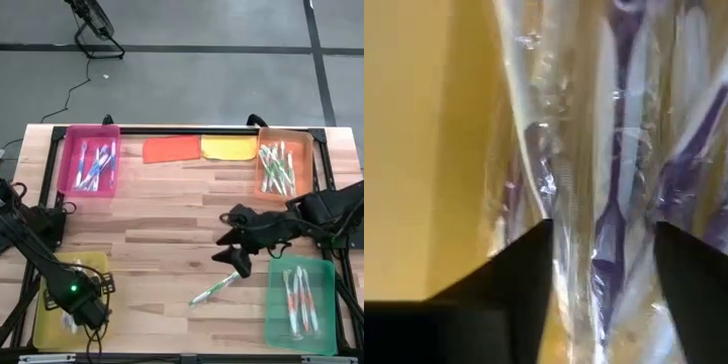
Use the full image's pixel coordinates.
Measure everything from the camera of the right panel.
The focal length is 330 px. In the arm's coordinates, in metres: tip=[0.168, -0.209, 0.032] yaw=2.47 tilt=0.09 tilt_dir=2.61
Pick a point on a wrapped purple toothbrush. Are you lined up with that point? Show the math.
Wrapped purple toothbrush: at (608, 218)
Spot straight below the gripper: (602, 226)
Offset right in the image ≈ 0.002 m
Offset up in the image ≈ 0.003 m
Image right, in the arm's axes = (cos(yaw), sin(yaw)) = (cos(2.47), sin(2.47)) = (-0.783, 0.622)
Image up, in the arm's axes = (-sin(yaw), cos(yaw)) = (-0.622, -0.783)
Move = offset right · image right + offset up · image up = 0.002 · (-0.783, 0.622) + 0.003 · (-0.622, -0.783) = (-0.003, -0.001) m
Target = tip + move = (0.168, -0.209) + (-0.003, -0.001) = (0.165, -0.210) m
Distance to move = √((-0.003)² + (-0.001)²) = 0.003 m
Lined up (within 0.02 m)? 0.003 < 0.02, so yes
